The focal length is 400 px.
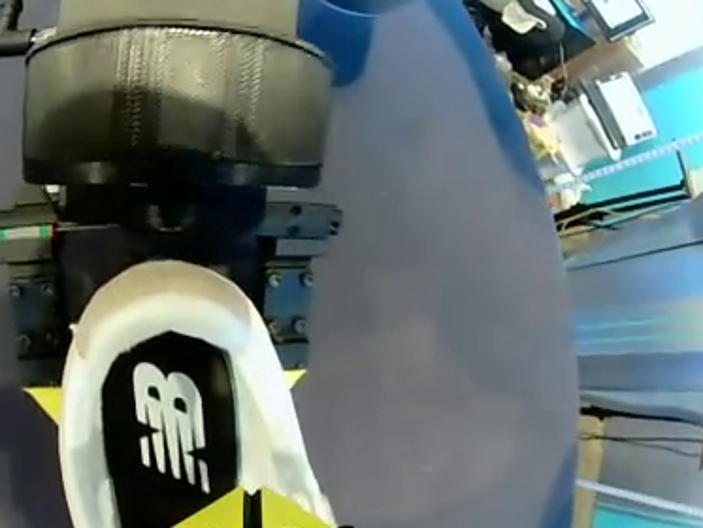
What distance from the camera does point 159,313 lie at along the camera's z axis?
84mm

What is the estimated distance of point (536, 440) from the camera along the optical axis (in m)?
0.32

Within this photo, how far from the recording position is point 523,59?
1964 mm

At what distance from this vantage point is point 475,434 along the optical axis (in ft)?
0.92

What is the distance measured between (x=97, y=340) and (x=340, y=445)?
0.577 ft

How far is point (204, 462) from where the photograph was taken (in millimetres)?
148

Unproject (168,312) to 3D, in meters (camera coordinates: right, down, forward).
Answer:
(-0.042, 0.010, 0.085)

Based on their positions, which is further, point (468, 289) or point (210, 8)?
point (468, 289)

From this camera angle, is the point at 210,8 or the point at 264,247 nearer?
the point at 210,8

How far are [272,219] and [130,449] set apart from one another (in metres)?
0.11

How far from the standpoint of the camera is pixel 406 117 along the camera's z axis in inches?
12.40

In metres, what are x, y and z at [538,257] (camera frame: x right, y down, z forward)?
(0.187, -0.014, 0.367)

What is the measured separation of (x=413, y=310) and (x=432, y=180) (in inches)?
4.24

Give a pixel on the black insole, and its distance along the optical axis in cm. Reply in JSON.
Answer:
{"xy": [168, 423], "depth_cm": 14.5}

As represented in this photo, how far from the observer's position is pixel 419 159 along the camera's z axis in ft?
1.01

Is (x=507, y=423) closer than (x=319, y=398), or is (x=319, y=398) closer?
(x=319, y=398)

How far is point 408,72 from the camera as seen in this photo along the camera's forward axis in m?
0.34

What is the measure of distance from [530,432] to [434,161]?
248 millimetres
